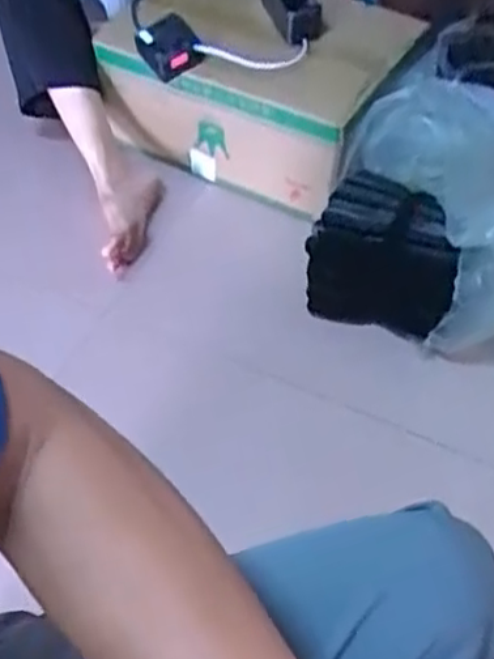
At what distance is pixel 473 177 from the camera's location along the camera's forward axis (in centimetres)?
121.2

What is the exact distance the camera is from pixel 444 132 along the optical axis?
1233 mm

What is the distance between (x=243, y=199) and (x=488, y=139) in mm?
366

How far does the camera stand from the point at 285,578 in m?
0.452

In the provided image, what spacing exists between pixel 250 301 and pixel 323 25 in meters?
0.418

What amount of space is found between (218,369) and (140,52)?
0.488 meters

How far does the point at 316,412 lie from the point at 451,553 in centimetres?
68.1

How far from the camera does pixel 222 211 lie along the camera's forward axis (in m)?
1.336

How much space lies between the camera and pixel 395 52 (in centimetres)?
133.2

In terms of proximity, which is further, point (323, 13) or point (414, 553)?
point (323, 13)

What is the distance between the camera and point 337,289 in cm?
119.6

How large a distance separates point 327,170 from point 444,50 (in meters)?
0.246

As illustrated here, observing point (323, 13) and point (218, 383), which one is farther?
point (323, 13)

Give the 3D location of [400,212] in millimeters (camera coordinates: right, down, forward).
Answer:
(203, -148, 1169)

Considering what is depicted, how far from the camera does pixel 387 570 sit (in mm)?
440

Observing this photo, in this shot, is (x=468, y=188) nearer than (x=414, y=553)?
No

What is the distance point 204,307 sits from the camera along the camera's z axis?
121.0cm

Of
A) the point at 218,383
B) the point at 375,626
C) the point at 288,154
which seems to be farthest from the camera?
the point at 288,154

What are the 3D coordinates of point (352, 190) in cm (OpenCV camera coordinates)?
(14.3, -18.3, 121.1)

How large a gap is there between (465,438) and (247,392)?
301 millimetres

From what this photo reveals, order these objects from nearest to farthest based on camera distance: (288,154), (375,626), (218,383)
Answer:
(375,626) → (218,383) → (288,154)

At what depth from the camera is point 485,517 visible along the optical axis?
1.010m

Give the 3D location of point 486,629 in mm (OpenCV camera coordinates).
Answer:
(131, 163, 437)
